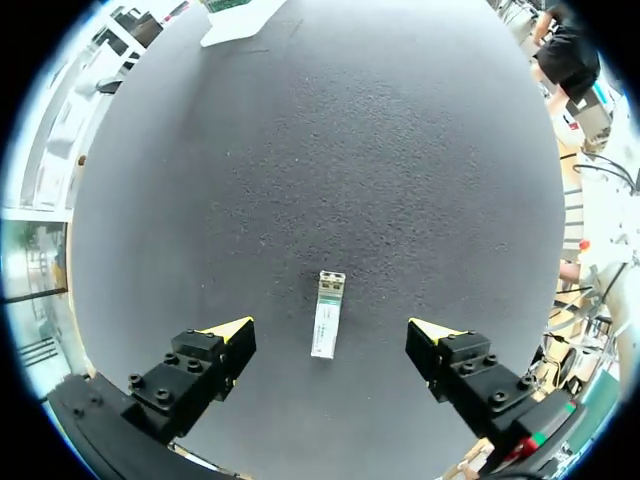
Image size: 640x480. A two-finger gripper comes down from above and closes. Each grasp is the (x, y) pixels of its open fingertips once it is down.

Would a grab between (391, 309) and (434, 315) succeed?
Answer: No

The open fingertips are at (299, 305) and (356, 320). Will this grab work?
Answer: Yes

